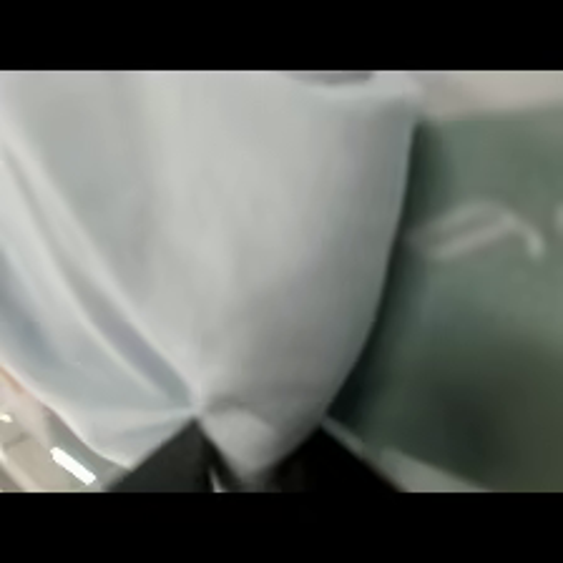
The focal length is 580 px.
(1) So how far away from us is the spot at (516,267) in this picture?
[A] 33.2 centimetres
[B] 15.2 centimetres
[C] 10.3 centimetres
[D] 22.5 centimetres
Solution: [C] 10.3 centimetres
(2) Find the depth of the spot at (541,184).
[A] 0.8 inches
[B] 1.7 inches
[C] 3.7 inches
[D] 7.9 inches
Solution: [C] 3.7 inches
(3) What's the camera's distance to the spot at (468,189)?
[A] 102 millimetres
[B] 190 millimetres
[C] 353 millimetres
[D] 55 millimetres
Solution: [A] 102 millimetres
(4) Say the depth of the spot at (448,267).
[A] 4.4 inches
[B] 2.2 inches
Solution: [A] 4.4 inches
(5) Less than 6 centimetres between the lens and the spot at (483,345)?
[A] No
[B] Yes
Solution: [A] No
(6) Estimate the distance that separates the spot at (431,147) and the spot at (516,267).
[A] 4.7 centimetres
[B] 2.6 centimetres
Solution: [B] 2.6 centimetres
